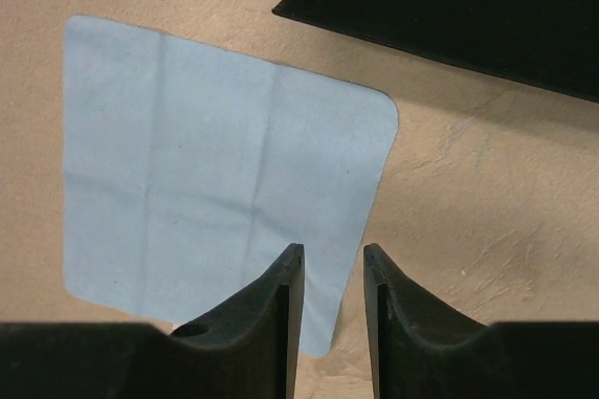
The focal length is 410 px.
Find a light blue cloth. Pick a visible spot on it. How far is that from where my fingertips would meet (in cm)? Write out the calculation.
Where the fingertips would meet: at (333, 252), depth ≈ 15.0 cm
Light blue cloth: at (212, 156), depth ≈ 17.7 cm
Ahead = object depth − fingertip depth = 17.7 − 15.0 = 2.7 cm
Right of the fingertips ≈ -5.3 cm
Down from the fingertips ≈ -3.8 cm
Straight-line distance = √(ahead² + right² + down²) = √(2.7² + (-5.3)² + (-3.8)²) = 7.1 cm
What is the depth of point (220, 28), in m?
0.159
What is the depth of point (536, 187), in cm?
17.2
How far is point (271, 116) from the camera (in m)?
0.170
